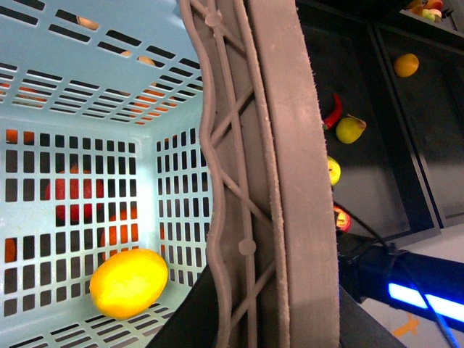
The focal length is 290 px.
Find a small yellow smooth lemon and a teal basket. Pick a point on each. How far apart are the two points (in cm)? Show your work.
Small yellow smooth lemon: at (131, 279), depth ≈ 28.1 cm
Teal basket: at (88, 105), depth ≈ 27.3 cm
Offset in the image plane ≈ 17.2 cm
Depth offset = 28.1 - 27.3 = 0.8 cm
Distance = √(offset in the image plane² + depth offset²) = √(17.2² + 0.8²) = 17.2 cm
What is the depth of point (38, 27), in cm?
16.8
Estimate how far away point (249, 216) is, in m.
0.071
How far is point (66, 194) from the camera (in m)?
0.300
